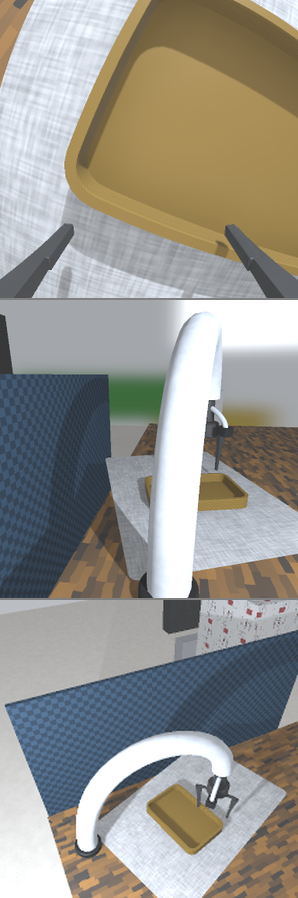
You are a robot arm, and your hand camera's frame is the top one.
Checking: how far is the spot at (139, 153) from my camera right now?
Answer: I'd estimate 15.8 cm.
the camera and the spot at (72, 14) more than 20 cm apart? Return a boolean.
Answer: false
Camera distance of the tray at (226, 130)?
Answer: 15.6 cm, roughly.
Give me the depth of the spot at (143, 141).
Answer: About 15.7 cm.
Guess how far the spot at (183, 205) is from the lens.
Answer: It's roughly 16.2 cm from the lens.
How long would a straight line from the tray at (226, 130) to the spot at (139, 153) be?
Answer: ~6.5 cm
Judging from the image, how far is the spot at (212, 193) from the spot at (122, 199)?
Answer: Close to 6.6 cm.
